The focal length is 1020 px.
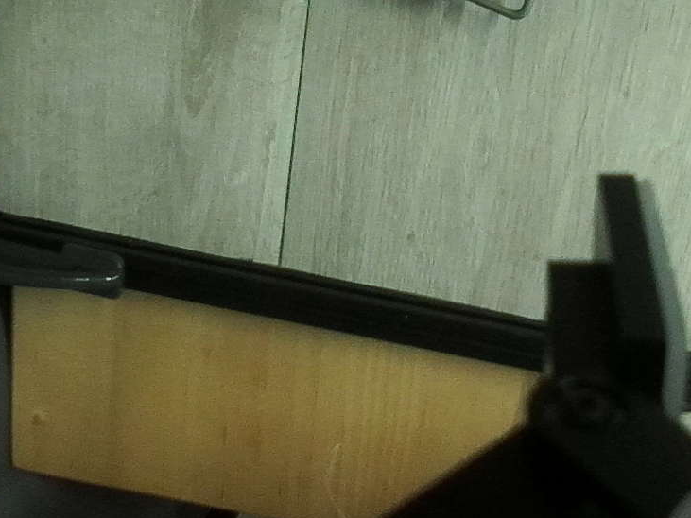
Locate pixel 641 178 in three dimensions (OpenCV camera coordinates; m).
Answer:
(0.145, -0.040, 0.485)

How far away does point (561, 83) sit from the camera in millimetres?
479

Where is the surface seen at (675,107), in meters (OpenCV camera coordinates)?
(0.157, -0.073, 0.468)

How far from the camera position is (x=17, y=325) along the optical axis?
0.60 meters

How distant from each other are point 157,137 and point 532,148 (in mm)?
190

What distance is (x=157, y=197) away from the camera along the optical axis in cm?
55.2

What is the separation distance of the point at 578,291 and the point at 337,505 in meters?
0.49

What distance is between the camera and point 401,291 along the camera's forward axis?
53.9 cm

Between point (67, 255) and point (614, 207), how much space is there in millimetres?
459

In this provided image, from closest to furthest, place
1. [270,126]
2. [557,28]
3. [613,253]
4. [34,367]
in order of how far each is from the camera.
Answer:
1. [613,253]
2. [557,28]
3. [270,126]
4. [34,367]

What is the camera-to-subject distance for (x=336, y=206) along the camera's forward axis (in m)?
0.53

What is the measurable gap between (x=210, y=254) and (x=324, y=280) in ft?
0.20

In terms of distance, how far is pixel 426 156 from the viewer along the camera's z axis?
1.669 feet

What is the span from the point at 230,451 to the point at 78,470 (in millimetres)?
92

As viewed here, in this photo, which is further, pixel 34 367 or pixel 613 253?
pixel 34 367

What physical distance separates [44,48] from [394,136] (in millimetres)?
179

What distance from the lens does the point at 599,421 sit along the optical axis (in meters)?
0.10

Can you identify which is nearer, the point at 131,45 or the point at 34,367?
the point at 131,45

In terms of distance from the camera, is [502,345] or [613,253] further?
[502,345]

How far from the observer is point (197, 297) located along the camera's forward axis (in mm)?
557

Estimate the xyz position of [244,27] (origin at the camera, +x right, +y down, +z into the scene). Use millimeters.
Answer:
(-48, -112, 507)

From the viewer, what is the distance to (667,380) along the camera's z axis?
0.356 feet

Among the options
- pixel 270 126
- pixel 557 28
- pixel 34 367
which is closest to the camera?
pixel 557 28
